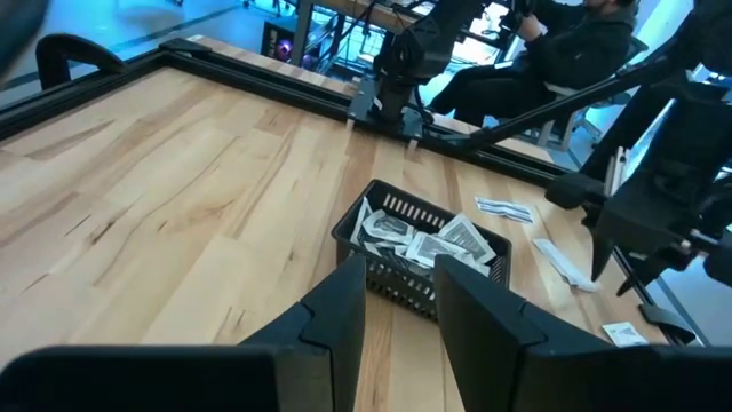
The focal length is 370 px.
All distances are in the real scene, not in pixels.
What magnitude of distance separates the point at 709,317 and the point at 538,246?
7.738 feet

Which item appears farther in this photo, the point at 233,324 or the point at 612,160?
the point at 612,160

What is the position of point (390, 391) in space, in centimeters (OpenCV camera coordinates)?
(1.7, 13.7, 27.8)

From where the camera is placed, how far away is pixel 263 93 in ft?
2.03

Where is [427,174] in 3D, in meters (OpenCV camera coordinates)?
(0.090, -0.054, 0.568)

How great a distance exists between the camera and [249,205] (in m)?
0.40

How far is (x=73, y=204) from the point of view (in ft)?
1.09

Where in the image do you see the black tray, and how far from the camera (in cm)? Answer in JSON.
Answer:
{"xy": [378, 266], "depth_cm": 32.1}

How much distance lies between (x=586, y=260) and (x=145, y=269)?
52.1 centimetres

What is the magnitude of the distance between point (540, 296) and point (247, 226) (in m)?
0.33

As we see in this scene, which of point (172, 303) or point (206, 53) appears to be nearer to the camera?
point (172, 303)

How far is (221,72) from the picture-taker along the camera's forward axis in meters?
0.61

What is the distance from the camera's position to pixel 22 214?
0.31 metres

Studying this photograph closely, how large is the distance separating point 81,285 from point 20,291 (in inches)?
1.36

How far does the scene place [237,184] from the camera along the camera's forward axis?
0.42 meters

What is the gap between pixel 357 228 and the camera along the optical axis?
0.35 meters

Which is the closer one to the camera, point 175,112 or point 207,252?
point 207,252

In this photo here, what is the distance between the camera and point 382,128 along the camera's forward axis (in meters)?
0.61
